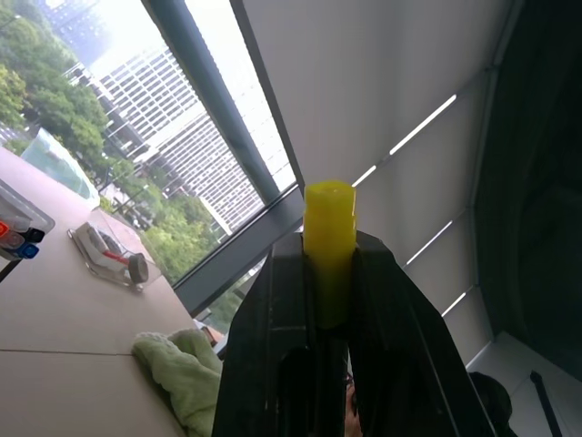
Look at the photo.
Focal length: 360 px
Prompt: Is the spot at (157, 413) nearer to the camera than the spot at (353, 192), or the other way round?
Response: The spot at (353, 192).

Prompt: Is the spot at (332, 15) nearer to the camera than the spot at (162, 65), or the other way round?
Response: The spot at (332, 15).

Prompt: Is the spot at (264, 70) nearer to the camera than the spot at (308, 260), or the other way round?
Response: The spot at (308, 260).

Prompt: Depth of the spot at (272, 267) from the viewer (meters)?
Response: 0.078 m.

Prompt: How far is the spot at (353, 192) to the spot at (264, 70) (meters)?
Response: 0.939 m.

